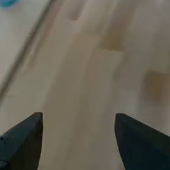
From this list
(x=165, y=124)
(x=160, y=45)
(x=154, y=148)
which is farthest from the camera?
(x=160, y=45)

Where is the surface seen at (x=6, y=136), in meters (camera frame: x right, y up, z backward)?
(-0.030, -0.019, -0.072)

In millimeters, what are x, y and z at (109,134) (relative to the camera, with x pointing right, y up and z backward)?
(32, -68, -277)

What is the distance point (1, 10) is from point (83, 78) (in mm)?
161

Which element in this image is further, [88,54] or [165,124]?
[88,54]

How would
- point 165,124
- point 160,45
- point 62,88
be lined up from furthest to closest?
point 160,45 > point 62,88 > point 165,124

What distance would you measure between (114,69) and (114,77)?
14 millimetres

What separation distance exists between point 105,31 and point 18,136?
0.305 meters

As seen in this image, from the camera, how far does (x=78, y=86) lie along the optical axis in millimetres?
310

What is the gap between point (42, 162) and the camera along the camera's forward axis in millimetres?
265

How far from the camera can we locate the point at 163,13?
0.357 meters

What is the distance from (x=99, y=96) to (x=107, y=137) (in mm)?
62

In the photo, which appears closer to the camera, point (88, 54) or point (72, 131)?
point (72, 131)

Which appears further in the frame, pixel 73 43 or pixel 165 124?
pixel 73 43

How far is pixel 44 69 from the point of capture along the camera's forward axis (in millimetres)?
326

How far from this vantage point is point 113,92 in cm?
30.2

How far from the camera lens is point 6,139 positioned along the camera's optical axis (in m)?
0.069

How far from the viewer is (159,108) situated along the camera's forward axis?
0.288 metres

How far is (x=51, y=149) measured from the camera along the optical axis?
272 mm

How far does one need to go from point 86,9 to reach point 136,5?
89 millimetres

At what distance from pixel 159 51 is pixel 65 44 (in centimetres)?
15.2

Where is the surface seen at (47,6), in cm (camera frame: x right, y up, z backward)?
(-3.7, 7.8, -19.5)

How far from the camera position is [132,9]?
36.6 centimetres
